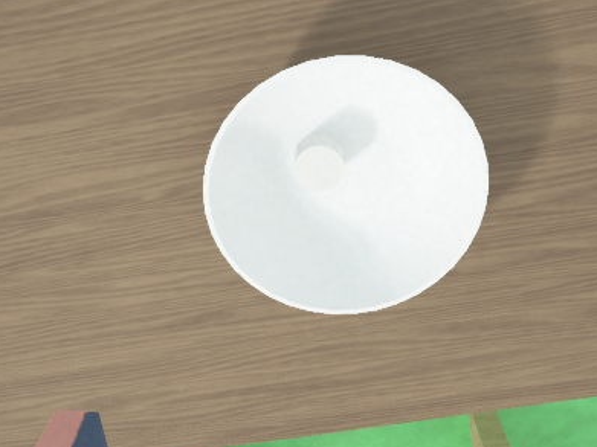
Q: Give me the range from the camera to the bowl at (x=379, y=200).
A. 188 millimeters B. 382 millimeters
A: B
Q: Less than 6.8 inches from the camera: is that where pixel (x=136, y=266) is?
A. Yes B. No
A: B
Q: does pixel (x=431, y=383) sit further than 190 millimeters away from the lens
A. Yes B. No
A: A
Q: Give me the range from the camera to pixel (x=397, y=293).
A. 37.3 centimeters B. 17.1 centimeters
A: A
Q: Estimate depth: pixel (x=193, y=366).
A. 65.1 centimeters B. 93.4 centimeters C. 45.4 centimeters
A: C
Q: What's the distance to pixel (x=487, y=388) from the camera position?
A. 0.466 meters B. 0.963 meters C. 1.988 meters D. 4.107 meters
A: A
